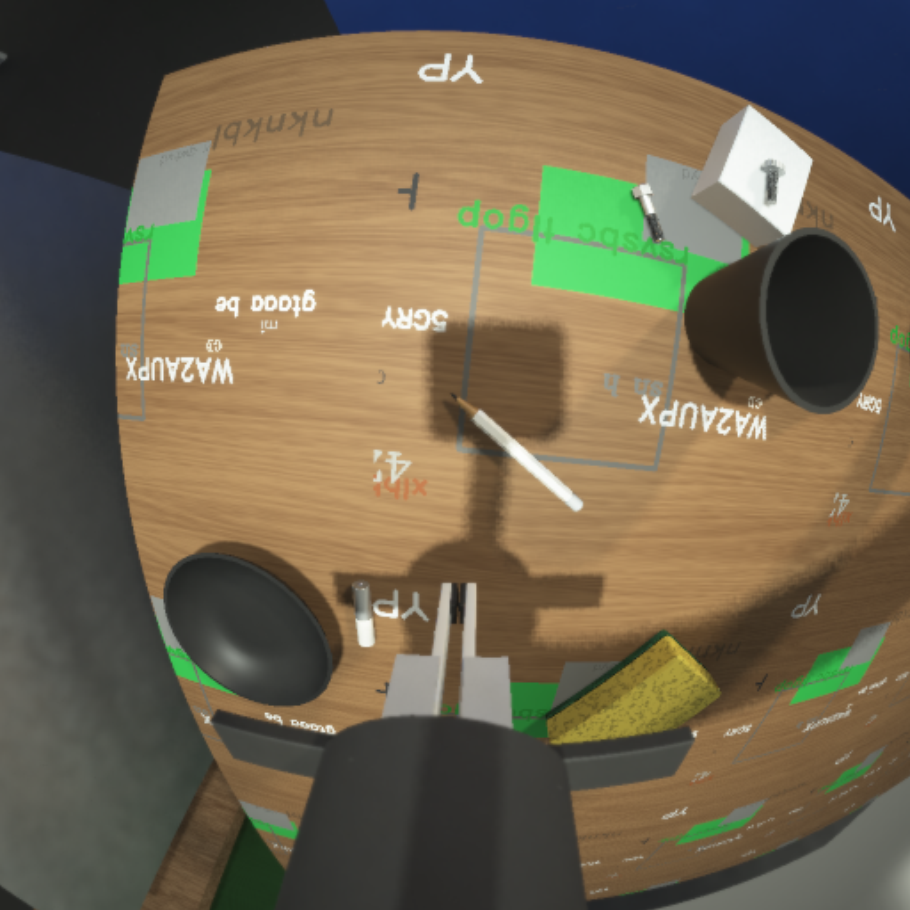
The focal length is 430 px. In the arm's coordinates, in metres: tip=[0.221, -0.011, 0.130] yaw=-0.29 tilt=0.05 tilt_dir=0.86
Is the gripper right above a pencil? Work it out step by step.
Pencil: pixel (519, 454)
Where the gripper would land: (463, 533)
Error right in the image: about 0.029 m
Error up in the image: about 0.046 m
Image right, in the arm's axes = (cos(yaw), sin(yaw)) = (cos(-0.29), sin(-0.29)) = (0.958, -0.286)
Image up, in the arm's axes = (-sin(yaw), cos(yaw)) = (0.286, 0.958)
Move = error right * image right + error up * image up = 0.029 * (0.958, -0.286) + 0.046 * (0.286, 0.958) = (0.041, 0.036) m
Target = tip + move = (0.221, -0.011) + (0.041, 0.036) = (0.262, 0.025) m
Length of the move = sqrt(0.041^2 + 0.036^2) = 0.055 m
Lined up (within 0.02 m)? 0.055 >= 0.02, so no
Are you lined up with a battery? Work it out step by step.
Battery: pixel (363, 614)
Where the gripper would land: (463, 533)
Error right in the image: about -0.059 m
Error up in the image: about -0.050 m
Image right, in the arm's axes = (cos(yaw), sin(yaw)) = (cos(-0.29), sin(-0.29)) = (0.958, -0.286)
Image up, in the arm's axes = (-sin(yaw), cos(yaw)) = (0.286, 0.958)
Move = error right * image right + error up * image up = -0.059 * (0.958, -0.286) + (-0.050) * (0.286, 0.958) = (-0.071, -0.031) m
Target = tip + move = (0.221, -0.011) + (-0.071, -0.031) = (0.150, -0.042) m
Length of the move = sqrt((-0.071)^2 + (-0.031)^2) = 0.077 m
Lined up (within 0.02 m)? 0.077 >= 0.02, so no
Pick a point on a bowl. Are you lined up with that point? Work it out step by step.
Bowl: pixel (247, 630)
Where the gripper would land: (463, 533)
Error right in the image: about -0.149 m
Error up in the image: about -0.079 m
Image right, in the arm's axes = (cos(yaw), sin(yaw)) = (cos(-0.29), sin(-0.29)) = (0.958, -0.286)
Image up, in the arm's axes = (-sin(yaw), cos(yaw)) = (0.286, 0.958)
Move = error right * image right + error up * image up = -0.149 * (0.958, -0.286) + (-0.079) * (0.286, 0.958) = (-0.165, -0.033) m
Target = tip + move = (0.221, -0.011) + (-0.165, -0.033) = (0.056, -0.044) m
Length of the move = sqrt((-0.165)^2 + (-0.033)^2) = 0.168 m
Lined up (within 0.02 m)? 0.168 >= 0.02, so no
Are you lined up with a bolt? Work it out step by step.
Bolt: pixel (649, 208)
Where the gripper would land: (463, 533)
Error right in the image: about 0.093 m
Error up in the image: about 0.173 m
Image right, in the arm's axes = (cos(yaw), sin(yaw)) = (cos(-0.29), sin(-0.29)) = (0.958, -0.286)
Image up, in the arm's axes = (-sin(yaw), cos(yaw)) = (0.286, 0.958)
Move = error right * image right + error up * image up = 0.093 * (0.958, -0.286) + 0.173 * (0.286, 0.958) = (0.139, 0.139) m
Target = tip + move = (0.221, -0.011) + (0.139, 0.139) = (0.360, 0.128) m
Length of the move = sqrt(0.139^2 + 0.139^2) = 0.197 m
Lined up (within 0.02 m)? 0.197 >= 0.02, so no
